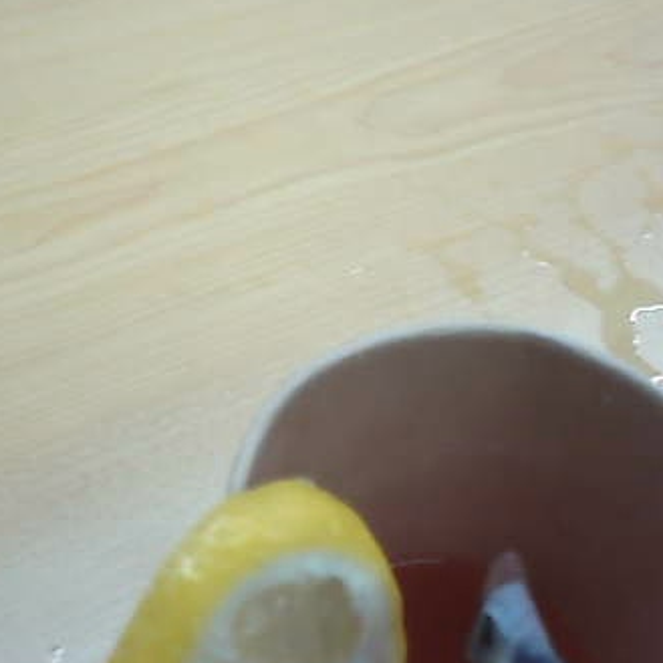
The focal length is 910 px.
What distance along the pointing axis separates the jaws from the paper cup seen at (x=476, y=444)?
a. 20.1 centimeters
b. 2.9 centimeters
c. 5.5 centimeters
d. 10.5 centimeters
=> c.
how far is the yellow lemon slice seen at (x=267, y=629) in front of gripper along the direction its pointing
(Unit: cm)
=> 0.5 centimeters.
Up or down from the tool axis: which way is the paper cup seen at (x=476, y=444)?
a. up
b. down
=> b.
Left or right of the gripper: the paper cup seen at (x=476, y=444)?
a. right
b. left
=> a.
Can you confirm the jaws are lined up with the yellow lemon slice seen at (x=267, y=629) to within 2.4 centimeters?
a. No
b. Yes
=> b.
